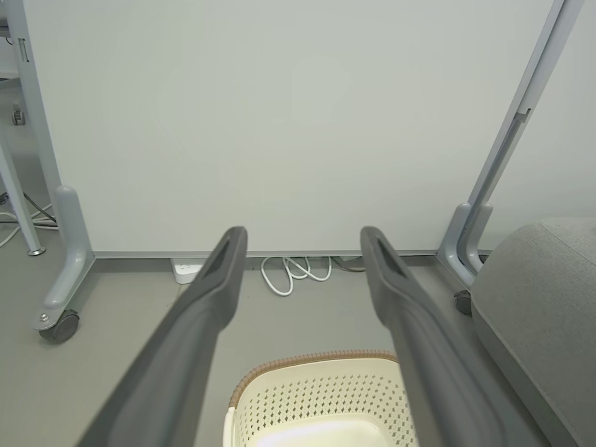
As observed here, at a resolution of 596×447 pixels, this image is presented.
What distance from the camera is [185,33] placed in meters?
0.505

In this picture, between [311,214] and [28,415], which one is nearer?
[28,415]

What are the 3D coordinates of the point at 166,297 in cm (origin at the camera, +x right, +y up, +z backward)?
(-30.6, -17.1, -72.2)

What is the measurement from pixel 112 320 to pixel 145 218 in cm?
22.3

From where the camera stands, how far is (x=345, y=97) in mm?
602

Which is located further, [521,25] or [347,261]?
[347,261]

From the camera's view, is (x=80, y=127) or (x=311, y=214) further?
(x=311, y=214)

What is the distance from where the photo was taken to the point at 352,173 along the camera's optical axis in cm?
69.9

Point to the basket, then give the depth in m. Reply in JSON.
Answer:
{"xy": [314, 398], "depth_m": 0.495}

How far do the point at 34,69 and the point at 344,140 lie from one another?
0.572 metres

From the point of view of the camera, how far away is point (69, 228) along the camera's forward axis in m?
0.650

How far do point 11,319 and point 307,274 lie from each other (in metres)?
0.649

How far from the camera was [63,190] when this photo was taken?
614 millimetres

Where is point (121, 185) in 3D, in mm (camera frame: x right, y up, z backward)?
(-364, 79, -634)

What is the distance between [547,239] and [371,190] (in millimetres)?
364

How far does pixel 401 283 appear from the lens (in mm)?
72

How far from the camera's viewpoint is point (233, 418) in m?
0.367

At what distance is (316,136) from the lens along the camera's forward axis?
637mm
